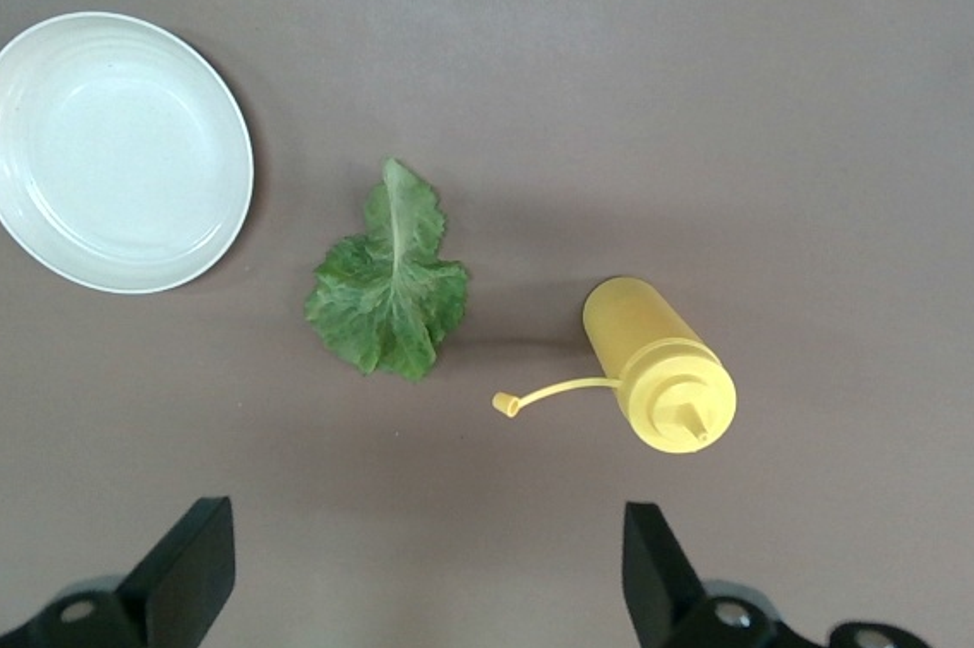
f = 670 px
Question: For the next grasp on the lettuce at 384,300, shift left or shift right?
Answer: left

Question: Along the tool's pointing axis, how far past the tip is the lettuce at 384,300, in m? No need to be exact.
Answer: 0.35 m

